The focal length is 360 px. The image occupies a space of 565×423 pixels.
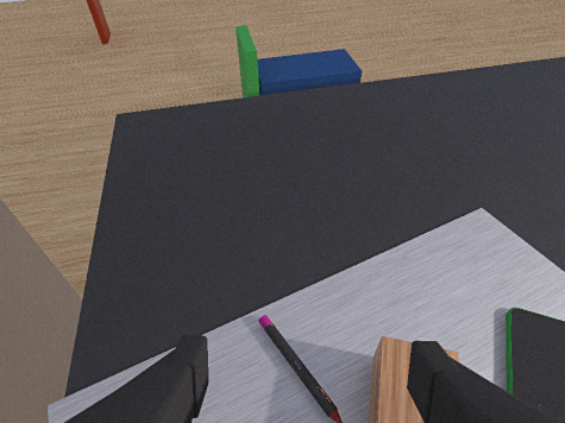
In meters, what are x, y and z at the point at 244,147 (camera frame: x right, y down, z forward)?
(-0.061, -0.102, 0.588)

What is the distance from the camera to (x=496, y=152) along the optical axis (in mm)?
568

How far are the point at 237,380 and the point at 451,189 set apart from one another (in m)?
0.379

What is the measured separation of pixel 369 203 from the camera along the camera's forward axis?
494mm

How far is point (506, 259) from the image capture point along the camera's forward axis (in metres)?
0.422

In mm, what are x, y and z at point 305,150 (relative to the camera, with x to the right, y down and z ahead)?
(36, -96, 581)

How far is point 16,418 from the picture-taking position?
2.193 ft

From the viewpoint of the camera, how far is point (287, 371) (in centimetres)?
33.4

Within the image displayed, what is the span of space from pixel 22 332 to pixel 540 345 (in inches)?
35.02

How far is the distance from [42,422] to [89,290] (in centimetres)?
58.1

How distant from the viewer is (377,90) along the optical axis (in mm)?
709

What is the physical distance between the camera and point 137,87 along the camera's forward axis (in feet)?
7.815

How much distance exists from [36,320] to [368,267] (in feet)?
2.545

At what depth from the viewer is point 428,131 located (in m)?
0.611
